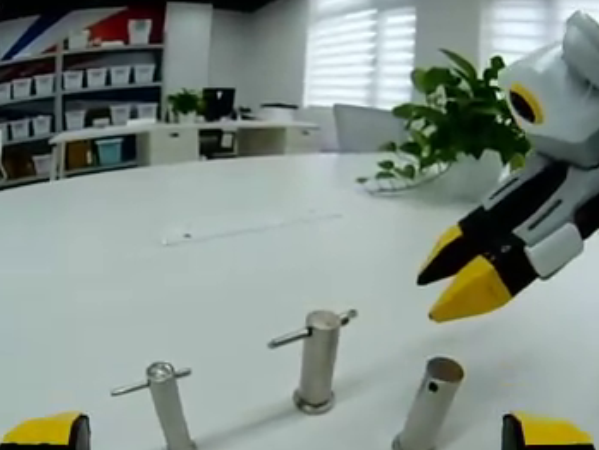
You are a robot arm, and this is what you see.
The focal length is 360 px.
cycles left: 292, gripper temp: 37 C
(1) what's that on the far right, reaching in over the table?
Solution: It's a grey and black robot arm with a yellow-tipped gripper.
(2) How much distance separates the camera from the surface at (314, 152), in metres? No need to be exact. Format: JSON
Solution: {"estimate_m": 3.3}
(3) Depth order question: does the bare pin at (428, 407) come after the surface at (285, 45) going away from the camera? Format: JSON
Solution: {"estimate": false}
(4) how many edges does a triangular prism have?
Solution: A triangular prism has nine edges.
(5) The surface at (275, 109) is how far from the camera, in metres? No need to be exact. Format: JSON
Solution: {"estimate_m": 3.6}
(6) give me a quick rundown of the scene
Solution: Three upright metal cylinders stand on a white table, two of them with thin rods through the top, and a robot gripper is over on the right. Behind them are a potted plant, a desk with a monitor and shelves full of bins. Light comes in through windows with striped blinds.
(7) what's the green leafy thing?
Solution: It's a potted plant with trailing leaves.
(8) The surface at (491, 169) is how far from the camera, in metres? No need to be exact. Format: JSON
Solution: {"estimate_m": 0.7}
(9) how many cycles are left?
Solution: 292 cycles
